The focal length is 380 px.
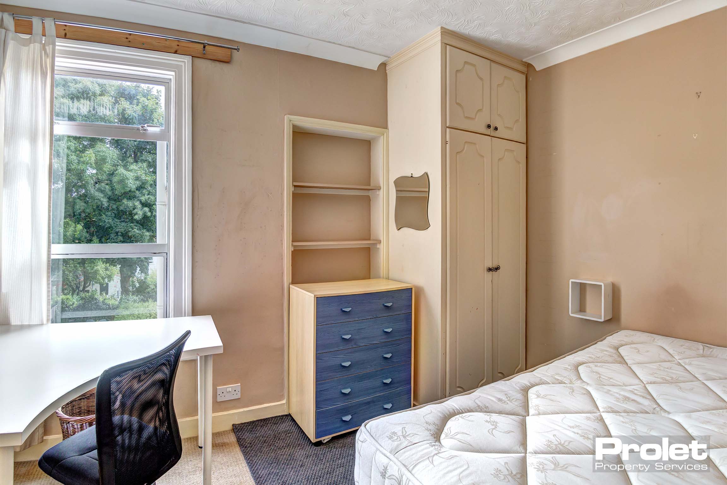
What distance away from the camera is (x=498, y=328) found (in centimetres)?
276

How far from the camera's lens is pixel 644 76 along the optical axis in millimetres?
2332

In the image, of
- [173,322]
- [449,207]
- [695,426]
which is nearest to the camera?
[695,426]

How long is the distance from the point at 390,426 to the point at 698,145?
2.31m

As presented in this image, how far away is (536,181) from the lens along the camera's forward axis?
2.91m

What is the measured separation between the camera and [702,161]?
83.2 inches

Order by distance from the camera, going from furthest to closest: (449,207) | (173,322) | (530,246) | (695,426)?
(530,246), (449,207), (173,322), (695,426)

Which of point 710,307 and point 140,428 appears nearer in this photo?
point 140,428

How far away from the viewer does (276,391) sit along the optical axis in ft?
8.50

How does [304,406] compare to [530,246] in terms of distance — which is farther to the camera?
[530,246]

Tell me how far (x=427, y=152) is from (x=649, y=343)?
1.67 metres

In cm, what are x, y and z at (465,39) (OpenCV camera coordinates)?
(68, -136, 254)

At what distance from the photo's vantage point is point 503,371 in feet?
9.20

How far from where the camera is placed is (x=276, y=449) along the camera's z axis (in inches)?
86.0

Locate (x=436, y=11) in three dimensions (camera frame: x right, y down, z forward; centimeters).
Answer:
(43, -136, 224)

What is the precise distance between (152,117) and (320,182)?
3.75 feet

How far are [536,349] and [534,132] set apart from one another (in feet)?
5.44

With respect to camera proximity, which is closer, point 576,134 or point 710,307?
point 710,307

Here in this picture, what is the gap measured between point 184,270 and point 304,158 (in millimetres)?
1132

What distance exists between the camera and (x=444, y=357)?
97.8 inches

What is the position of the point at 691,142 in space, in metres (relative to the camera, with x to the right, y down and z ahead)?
(1.86, -0.57, 2.15)

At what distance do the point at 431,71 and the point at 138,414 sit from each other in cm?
244

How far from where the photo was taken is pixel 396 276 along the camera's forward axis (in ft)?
9.39
